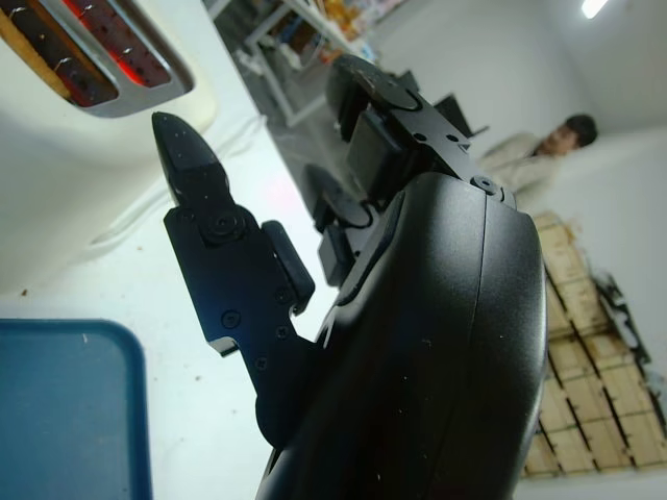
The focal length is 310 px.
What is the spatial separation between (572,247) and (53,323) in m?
3.352

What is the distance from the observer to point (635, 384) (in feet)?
8.312

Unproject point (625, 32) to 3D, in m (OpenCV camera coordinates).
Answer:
(2.610, -1.847, 2.591)

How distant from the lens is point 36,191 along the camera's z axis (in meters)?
0.122

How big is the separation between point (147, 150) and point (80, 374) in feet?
0.571

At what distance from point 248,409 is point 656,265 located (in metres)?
3.710

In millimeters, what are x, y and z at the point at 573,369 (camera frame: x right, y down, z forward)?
(2140, 1061, 2666)

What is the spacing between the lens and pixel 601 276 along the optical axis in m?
2.707

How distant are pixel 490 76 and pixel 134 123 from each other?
12.811ft

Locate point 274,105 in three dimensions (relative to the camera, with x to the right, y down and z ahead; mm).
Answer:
(-367, -1027, 2300)

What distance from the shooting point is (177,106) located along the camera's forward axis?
156 millimetres

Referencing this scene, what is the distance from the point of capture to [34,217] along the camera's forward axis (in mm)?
136

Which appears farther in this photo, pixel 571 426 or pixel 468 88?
pixel 468 88

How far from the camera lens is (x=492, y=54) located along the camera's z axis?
315.4 centimetres

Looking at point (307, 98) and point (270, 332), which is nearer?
point (270, 332)

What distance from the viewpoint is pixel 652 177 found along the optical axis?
259.4 centimetres

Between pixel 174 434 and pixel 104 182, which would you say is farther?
pixel 174 434

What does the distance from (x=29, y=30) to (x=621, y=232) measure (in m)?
3.729

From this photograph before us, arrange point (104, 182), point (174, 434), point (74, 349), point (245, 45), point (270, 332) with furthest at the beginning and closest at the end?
point (245, 45)
point (174, 434)
point (74, 349)
point (104, 182)
point (270, 332)

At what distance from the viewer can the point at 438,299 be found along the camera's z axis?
0.203ft

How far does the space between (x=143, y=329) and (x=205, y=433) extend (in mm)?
106

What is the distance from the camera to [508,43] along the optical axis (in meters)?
3.094

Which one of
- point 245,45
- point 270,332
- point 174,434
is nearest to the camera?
point 270,332
